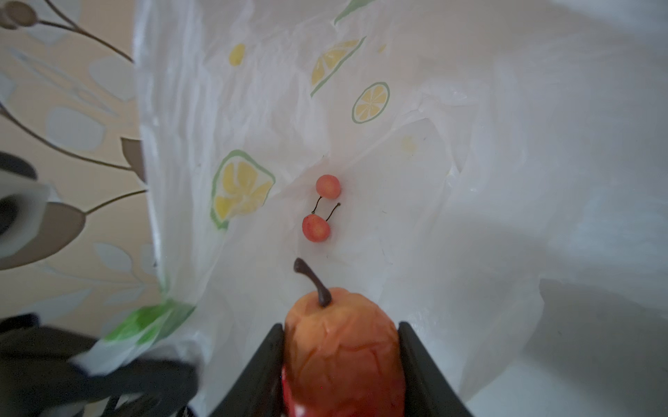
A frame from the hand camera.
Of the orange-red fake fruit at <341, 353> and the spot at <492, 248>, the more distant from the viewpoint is the spot at <492, 248>.
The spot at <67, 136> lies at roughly 0.362 m from the camera.
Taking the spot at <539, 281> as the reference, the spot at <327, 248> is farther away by 0.154 m.
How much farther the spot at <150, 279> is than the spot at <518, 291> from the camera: 0.271 m.
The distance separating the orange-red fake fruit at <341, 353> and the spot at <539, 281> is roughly 0.206 m.
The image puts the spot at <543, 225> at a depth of 0.211 m.
